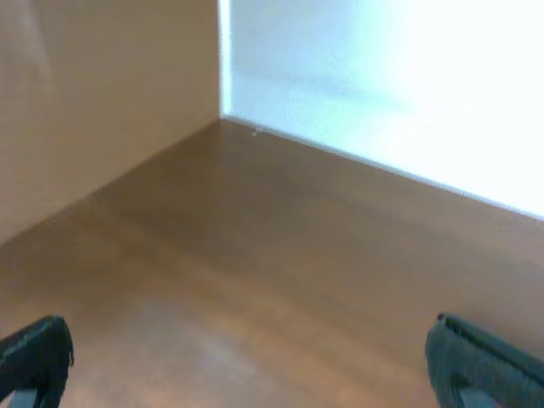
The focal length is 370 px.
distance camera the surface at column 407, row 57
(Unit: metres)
0.648 m
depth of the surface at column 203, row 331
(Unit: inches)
16.7 in
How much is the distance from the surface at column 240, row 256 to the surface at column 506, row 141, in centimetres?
49.0 cm
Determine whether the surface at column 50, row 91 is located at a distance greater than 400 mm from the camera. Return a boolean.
True
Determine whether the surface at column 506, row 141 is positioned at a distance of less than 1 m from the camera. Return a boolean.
True
